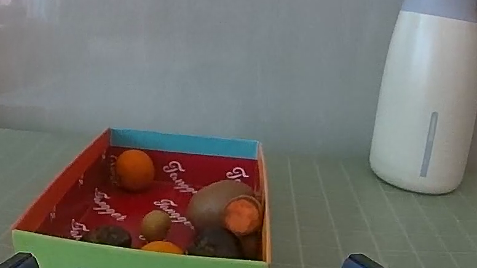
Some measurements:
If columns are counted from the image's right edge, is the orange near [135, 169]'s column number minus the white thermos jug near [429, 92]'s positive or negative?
positive

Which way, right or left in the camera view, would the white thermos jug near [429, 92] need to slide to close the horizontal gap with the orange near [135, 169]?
left

